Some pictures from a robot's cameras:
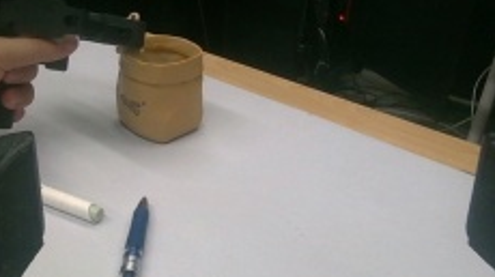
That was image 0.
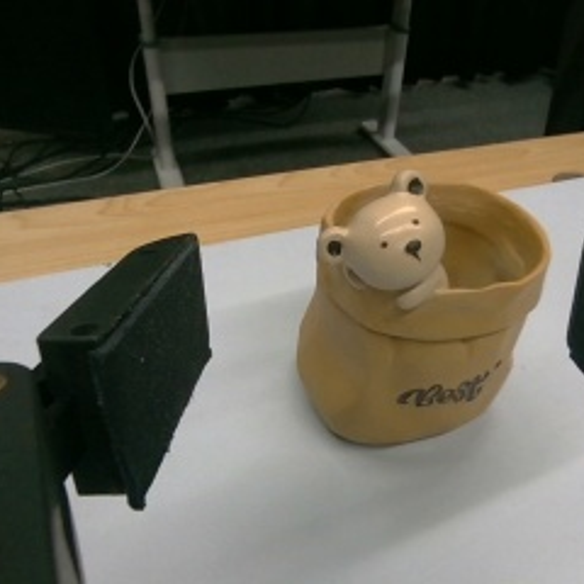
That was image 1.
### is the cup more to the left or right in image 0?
Left.

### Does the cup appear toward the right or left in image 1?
Right.

